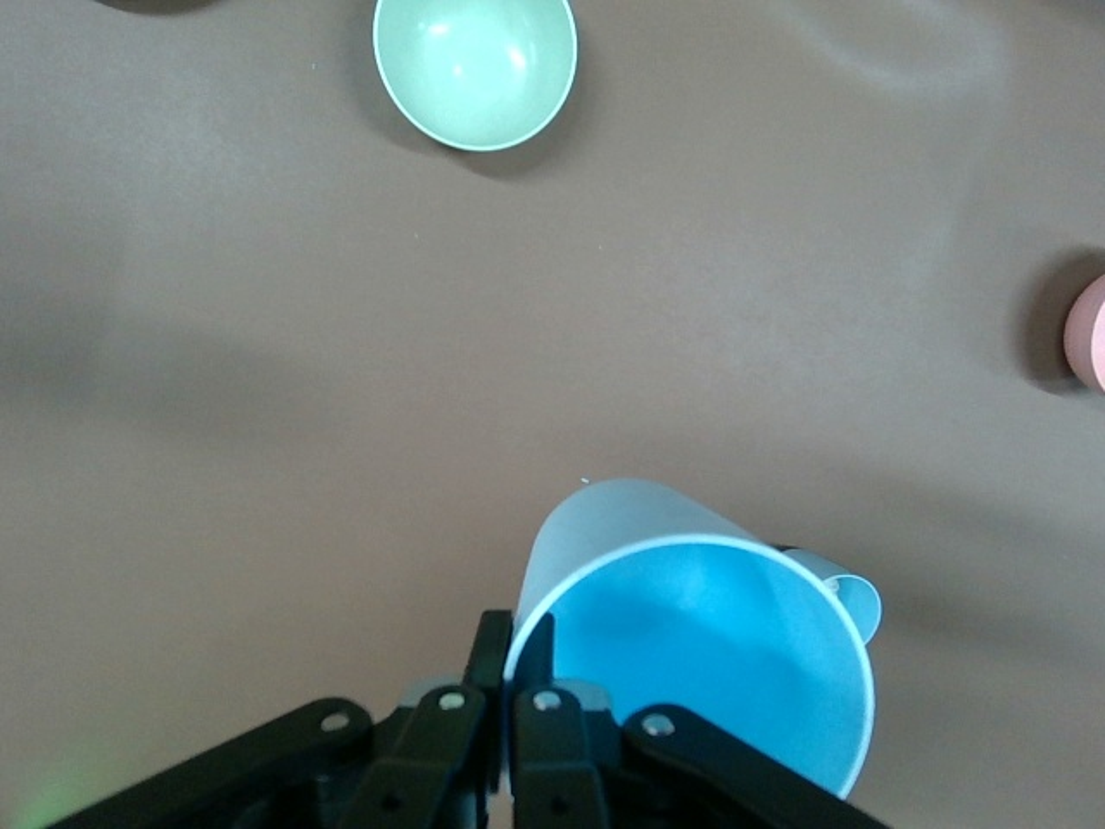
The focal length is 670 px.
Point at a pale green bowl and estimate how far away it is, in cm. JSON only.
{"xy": [477, 69], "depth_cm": 48.5}
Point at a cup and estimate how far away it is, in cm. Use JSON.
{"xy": [700, 617], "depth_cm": 20.8}
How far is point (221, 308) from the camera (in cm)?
50.4
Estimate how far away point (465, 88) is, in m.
0.486
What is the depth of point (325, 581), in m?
0.561
